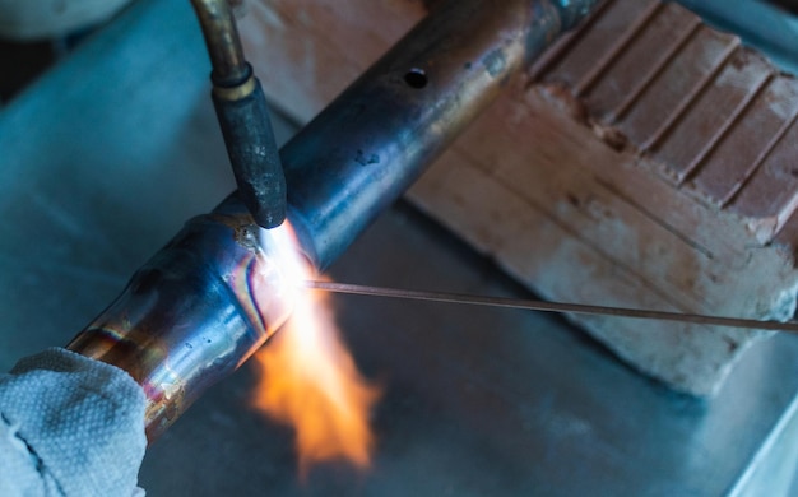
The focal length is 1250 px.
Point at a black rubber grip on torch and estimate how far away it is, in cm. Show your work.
Position in the image: (253, 151)
Edge pixels: (236, 86), (273, 227)
Apparent size = √((273 − 236)² + (227 − 86)²) = 146 px
Physical size ≈ 5.2 cm
Distance = focal length × physical size / apparent size = 1250 × 5.2 / 146 = 44.5 cm
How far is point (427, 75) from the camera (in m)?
0.566
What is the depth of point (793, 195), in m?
0.589
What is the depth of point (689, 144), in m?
0.604
